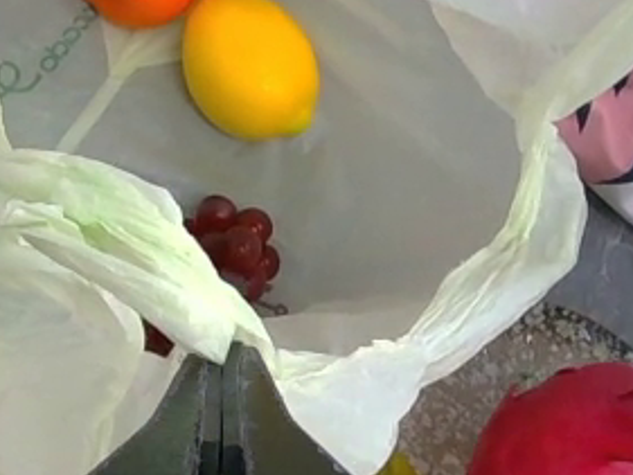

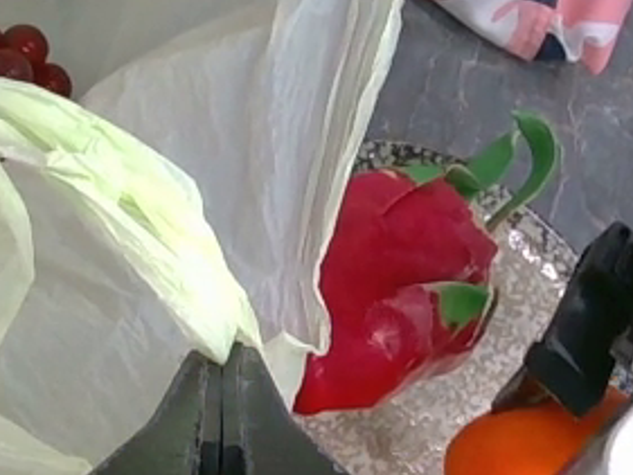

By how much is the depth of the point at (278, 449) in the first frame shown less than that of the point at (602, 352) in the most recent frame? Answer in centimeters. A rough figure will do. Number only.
15
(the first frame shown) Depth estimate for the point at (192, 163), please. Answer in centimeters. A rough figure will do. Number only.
48
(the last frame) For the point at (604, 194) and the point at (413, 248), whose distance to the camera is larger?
point at (604, 194)
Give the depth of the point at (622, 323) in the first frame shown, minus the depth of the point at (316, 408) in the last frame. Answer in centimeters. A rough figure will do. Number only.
21
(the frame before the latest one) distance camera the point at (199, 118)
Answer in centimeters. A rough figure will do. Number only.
49
